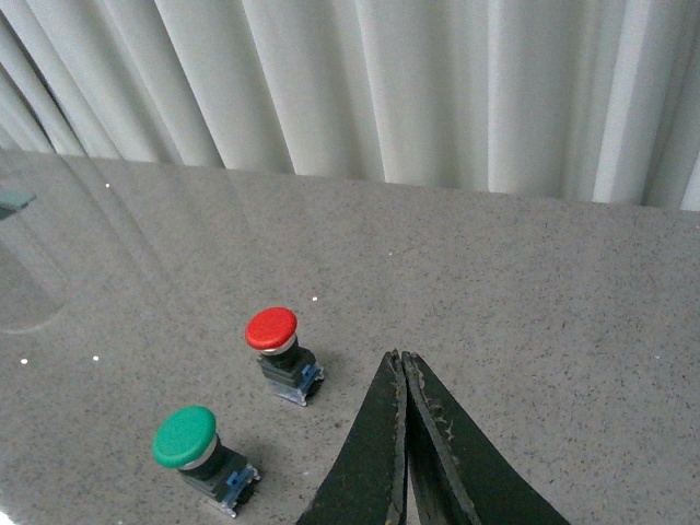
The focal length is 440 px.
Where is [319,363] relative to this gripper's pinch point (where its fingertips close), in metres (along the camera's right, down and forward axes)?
(-0.033, 0.055, 0.249)

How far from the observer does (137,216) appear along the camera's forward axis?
65.9cm

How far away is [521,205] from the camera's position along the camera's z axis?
0.486m

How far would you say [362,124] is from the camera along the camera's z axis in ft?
1.974

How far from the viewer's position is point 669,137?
432mm

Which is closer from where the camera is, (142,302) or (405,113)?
(142,302)

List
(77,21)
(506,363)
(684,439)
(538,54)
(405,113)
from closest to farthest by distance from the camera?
(684,439) < (506,363) < (538,54) < (405,113) < (77,21)

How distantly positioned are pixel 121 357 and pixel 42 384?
8.1 centimetres

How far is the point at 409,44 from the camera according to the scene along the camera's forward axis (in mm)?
479

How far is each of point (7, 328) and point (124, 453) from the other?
0.945ft

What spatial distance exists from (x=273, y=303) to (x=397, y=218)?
0.178 meters

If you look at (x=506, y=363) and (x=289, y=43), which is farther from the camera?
(x=289, y=43)

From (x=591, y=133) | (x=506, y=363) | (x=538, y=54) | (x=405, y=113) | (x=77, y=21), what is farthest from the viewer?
(x=77, y=21)

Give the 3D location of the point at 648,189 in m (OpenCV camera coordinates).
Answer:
(0.319, -0.084, 0.463)

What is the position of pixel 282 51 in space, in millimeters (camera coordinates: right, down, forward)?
(-85, -269, 541)

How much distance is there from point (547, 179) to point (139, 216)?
57.3 cm

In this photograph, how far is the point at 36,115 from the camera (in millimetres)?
909

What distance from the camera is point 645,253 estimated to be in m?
0.393

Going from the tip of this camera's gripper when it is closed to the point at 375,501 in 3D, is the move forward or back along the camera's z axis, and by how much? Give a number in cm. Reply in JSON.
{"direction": "back", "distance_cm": 4.2}

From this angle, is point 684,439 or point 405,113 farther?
point 405,113

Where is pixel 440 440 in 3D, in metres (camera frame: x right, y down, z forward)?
(0.014, 0.028, 0.069)

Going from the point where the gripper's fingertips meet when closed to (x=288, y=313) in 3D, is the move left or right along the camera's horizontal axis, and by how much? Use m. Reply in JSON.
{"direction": "left", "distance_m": 0.053}

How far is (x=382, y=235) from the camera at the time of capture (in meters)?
0.494

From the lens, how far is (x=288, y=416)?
13.22 inches

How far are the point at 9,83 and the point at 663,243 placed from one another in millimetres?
1145

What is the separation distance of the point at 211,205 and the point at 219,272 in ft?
0.559

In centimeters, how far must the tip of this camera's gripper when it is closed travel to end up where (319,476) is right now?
23.0
